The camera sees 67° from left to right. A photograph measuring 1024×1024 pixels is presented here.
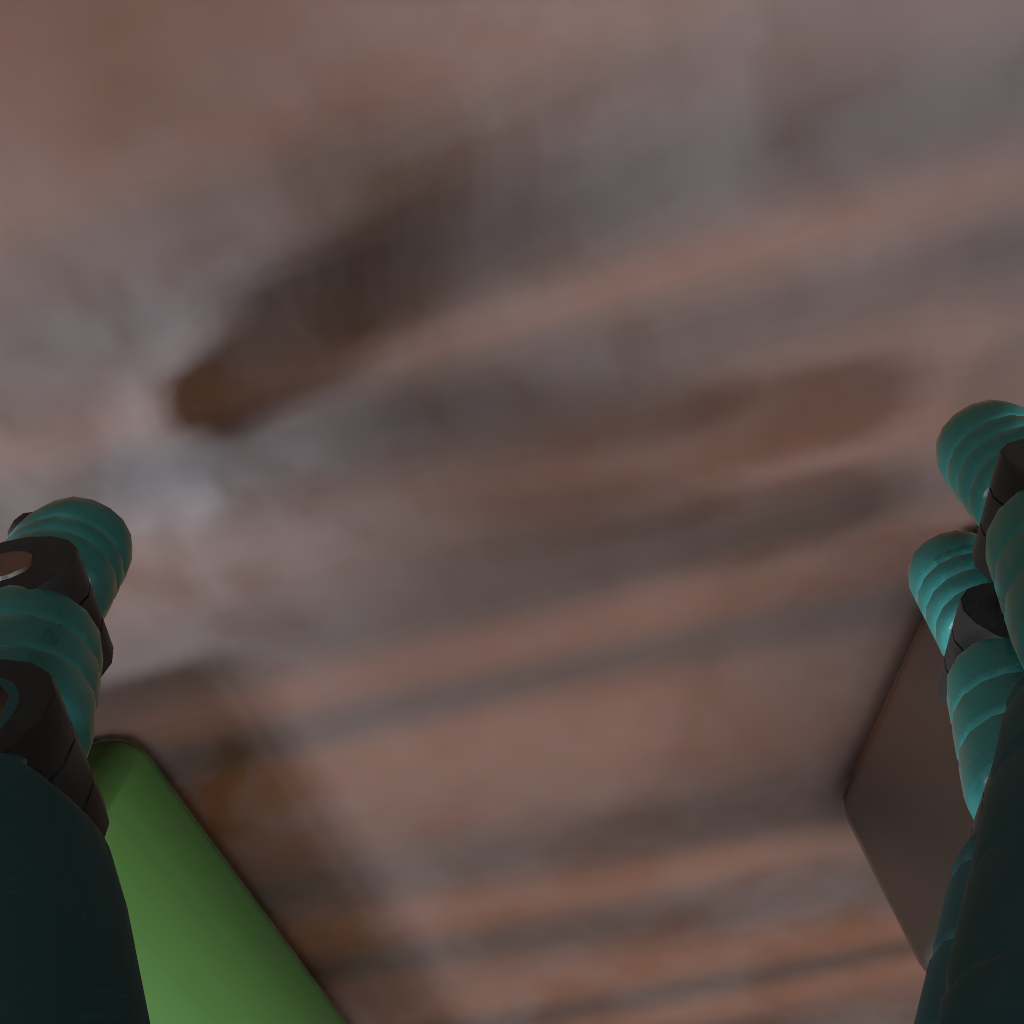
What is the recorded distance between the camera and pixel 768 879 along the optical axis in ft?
0.739

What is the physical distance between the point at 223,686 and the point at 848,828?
174 mm

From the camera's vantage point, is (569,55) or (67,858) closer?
(67,858)

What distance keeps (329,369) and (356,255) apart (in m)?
0.022

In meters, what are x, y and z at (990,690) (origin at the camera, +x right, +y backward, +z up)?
(0.060, -0.095, -0.022)

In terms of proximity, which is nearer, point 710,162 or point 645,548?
point 710,162

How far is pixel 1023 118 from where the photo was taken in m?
0.131

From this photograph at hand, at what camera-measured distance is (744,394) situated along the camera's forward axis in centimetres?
15.4

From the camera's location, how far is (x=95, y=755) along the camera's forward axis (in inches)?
7.21

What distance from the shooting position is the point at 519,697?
0.621 feet

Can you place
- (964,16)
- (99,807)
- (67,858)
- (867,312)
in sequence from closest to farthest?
(67,858), (99,807), (964,16), (867,312)

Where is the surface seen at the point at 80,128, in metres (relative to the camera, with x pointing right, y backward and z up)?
(-0.072, -0.128, 0.064)

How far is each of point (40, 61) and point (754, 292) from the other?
0.127m

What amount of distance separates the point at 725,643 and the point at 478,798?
78 mm

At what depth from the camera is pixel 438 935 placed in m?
0.233

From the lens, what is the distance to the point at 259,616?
6.90 inches

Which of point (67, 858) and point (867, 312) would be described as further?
point (867, 312)

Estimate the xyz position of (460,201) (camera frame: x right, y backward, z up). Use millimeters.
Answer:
(-9, -135, 55)

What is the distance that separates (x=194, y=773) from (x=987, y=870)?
0.191m

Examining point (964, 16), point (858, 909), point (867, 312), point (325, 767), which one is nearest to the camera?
point (964, 16)

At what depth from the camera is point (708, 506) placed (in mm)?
165

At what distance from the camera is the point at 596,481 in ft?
0.531
